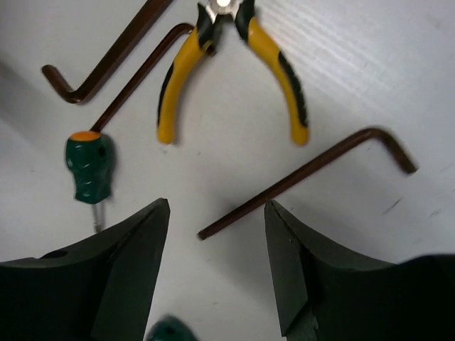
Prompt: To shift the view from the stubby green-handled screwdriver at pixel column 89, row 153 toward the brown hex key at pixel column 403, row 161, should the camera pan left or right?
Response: right

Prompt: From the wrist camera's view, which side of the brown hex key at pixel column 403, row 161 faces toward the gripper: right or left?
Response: left

